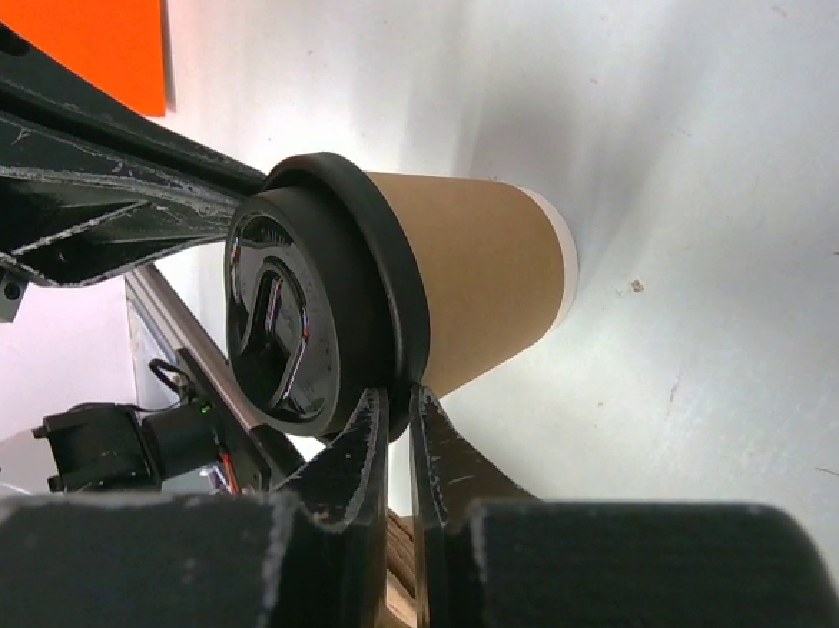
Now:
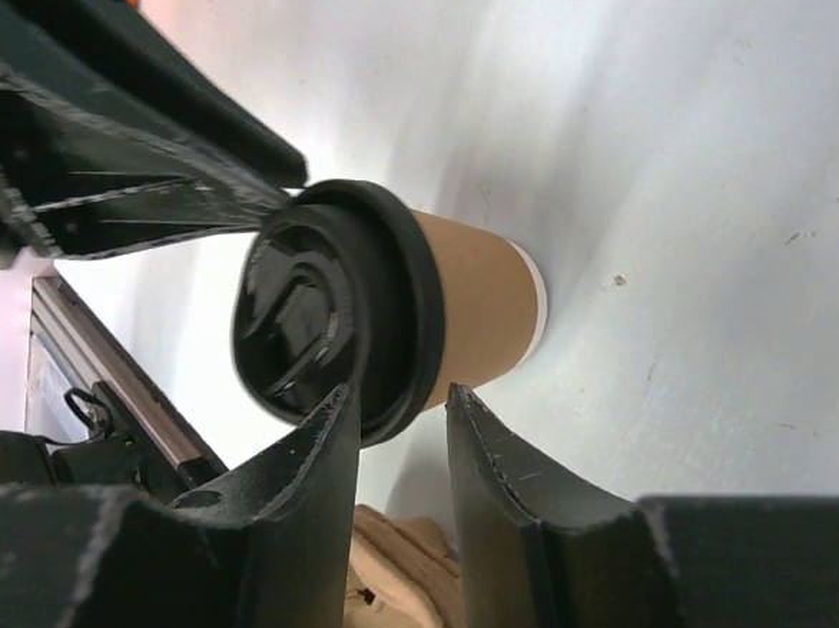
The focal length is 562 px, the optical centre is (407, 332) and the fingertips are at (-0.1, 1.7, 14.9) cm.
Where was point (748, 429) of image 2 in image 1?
[783, 469]
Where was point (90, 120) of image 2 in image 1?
[18, 174]
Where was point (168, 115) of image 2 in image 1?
[102, 144]
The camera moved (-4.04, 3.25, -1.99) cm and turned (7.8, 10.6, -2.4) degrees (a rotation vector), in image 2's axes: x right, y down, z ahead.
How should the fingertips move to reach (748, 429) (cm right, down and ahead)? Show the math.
Match in image 1: (783, 469)
Lens distortion: small
With the camera's turn undone = (783, 469) rotated by (-7.8, -10.6, 2.4) degrees = (653, 548)
Shift in y = 548 - 429 = 119 px
Pixels from centre = 548 - 332 = 216 px
Depth = (focal length * move down - pixels from centre * move ahead) / shift = (562 * 3.25 - 216 * (-1.99)) / 119 = (1826.5 - (-429.84)) / 119 = 2256.34 / 119 = 19.0 cm
Right of the camera ~ 11.7 cm
Down from the camera ~ 3.3 cm
Offset = (right, down, depth) - fingertips = (11.7, 3.3, 19.0) - (-0.1, 1.7, 14.9) = (11.8, 1.6, 4.1) cm
Would the fingertips close on that exact spot? no
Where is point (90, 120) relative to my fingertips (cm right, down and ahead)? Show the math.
Match in image 1: (18, 174)
Lens distortion: small
With the camera's turn undone = (18, 174) rotated by (-7.8, -10.6, 2.4) degrees = (-136, 215)
Shift in x = -136 - 90 = -226 px
Pixels from centre = -136 - 407 = -543 px
Depth = (focal length * move right - pixels from centre * move ahead) / shift = (562 * (-4.04) - (-543) * (-1.99)) / (-226) = (-2270.48 - 1080.57) / (-226) = -3351.05 / (-226) = 14.8 cm
Right of the camera ~ -8.5 cm
Down from the camera ~ -5.7 cm
Offset = (right, down, depth) - fingertips = (-8.5, -5.7, 14.8) - (-0.1, 1.7, 14.9) = (-8.4, -7.4, -0.1) cm
Would the fingertips close on that exact spot? no
